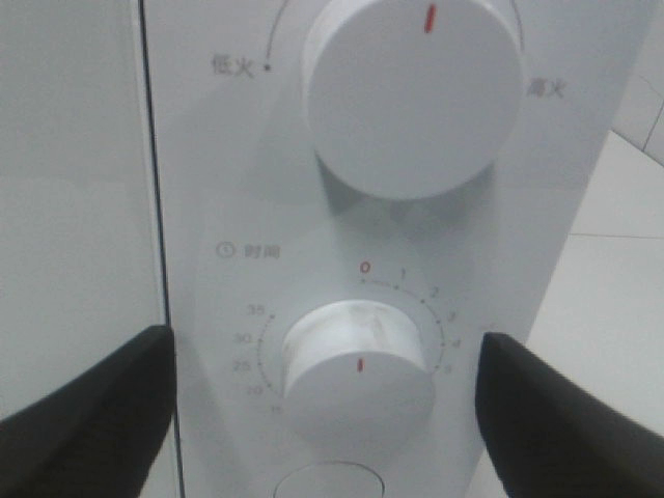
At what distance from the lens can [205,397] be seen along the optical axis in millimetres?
137

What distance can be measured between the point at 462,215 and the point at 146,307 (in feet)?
0.25

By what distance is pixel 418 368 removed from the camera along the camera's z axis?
11.7 cm

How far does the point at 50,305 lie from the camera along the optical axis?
121 mm

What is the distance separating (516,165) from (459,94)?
32mm

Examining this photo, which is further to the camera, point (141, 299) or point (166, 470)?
point (166, 470)

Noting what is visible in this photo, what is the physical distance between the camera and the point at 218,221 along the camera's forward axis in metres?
0.11

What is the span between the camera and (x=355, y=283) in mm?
122

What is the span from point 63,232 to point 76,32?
0.139ft

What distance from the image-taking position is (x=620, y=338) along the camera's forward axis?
31.9 cm

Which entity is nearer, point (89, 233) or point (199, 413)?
point (89, 233)

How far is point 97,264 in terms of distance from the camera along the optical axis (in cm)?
11.6

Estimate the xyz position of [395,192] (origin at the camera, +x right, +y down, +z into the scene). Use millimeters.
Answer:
(11, -7, 94)

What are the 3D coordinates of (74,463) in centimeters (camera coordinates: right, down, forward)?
(-3.3, 3.0, 6.7)

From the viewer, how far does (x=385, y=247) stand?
0.386ft

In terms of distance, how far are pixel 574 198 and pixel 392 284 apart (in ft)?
0.15

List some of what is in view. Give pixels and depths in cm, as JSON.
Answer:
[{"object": "small white round timer dial", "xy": [358, 363], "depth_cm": 11.4}, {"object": "large white round power knob", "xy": [415, 93], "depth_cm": 8.4}]
